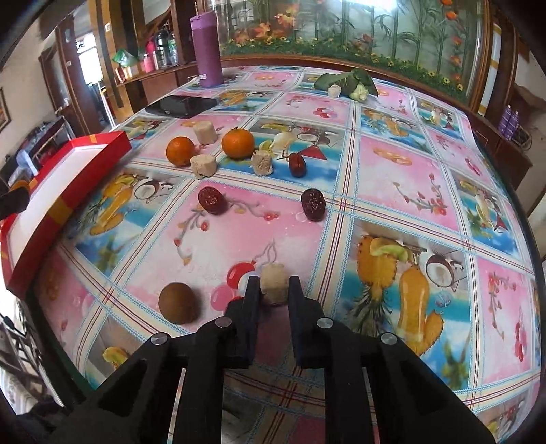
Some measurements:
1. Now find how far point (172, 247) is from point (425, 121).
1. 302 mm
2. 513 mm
2
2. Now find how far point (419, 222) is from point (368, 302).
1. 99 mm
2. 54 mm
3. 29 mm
1
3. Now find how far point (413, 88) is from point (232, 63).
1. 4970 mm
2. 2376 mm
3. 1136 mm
3
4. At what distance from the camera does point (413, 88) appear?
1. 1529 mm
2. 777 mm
2
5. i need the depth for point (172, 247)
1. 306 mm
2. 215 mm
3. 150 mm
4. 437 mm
3
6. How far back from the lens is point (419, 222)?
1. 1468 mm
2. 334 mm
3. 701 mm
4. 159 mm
4
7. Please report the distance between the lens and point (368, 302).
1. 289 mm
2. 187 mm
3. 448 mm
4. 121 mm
4
